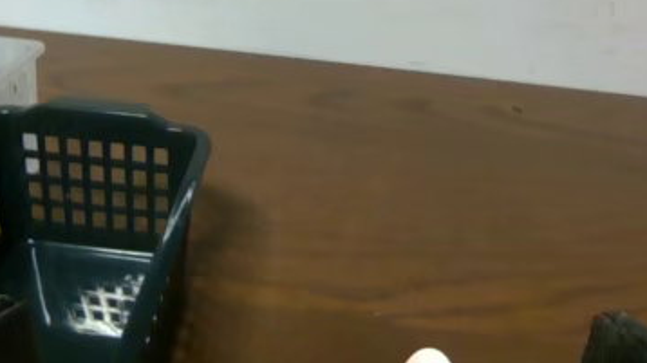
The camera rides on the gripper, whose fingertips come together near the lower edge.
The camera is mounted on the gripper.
**Camera-to-dark basket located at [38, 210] range, in centimeters? Reply in plain English.**
34.9 cm from the camera.

**how much do we shift the wrist sideways to center the fingers on the dark basket
In centimeters, please. Reply in plain English.**
16.0 cm to the left.

